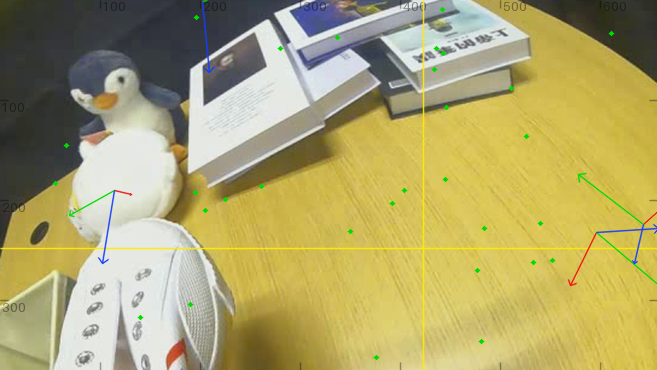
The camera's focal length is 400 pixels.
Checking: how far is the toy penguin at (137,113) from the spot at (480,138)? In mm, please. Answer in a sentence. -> As the crow flies, the toy penguin at (137,113) to the spot at (480,138) is 453 millimetres.
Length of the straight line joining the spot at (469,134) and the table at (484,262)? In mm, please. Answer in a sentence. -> The spot at (469,134) and the table at (484,262) are 172 millimetres apart.
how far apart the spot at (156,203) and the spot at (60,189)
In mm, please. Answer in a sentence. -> From the spot at (156,203) to the spot at (60,189) it is 400 millimetres.
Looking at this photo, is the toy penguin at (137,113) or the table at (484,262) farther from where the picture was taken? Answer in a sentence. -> Between the toy penguin at (137,113) and the table at (484,262), the object deeper in the scene is the toy penguin.
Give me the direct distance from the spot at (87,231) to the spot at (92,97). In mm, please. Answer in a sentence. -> A straight line from the spot at (87,231) to the spot at (92,97) would be 217 millimetres long.
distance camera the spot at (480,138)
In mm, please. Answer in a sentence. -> The image puts the spot at (480,138) at a depth of 428 millimetres.
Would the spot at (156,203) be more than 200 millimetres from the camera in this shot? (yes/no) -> yes
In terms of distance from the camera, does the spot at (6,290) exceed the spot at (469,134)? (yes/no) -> yes
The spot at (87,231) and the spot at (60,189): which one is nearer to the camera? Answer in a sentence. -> Between the spot at (87,231) and the spot at (60,189), the one more in the foreground is the spot at (87,231).
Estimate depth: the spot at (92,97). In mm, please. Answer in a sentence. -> The distance between the lens and the spot at (92,97) is 460 millimetres.
